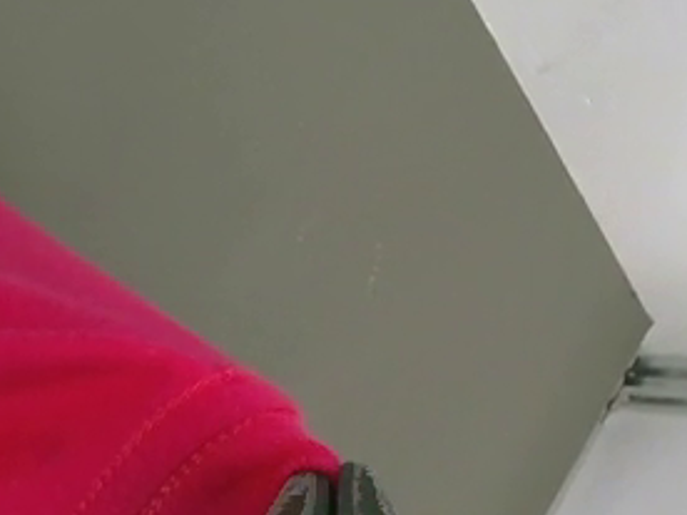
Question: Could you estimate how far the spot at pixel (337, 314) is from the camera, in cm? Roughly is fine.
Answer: Its depth is about 49 cm.

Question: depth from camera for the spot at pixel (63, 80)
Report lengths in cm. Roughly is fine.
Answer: The depth is 41 cm.

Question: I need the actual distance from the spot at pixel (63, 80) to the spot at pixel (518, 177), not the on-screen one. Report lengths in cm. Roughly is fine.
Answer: It comes to 29 cm.

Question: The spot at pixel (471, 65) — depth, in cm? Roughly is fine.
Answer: Roughly 57 cm.

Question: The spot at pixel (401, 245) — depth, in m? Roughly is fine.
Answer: The spot at pixel (401, 245) sits about 0.53 m away.

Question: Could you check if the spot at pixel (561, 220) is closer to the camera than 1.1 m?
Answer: yes

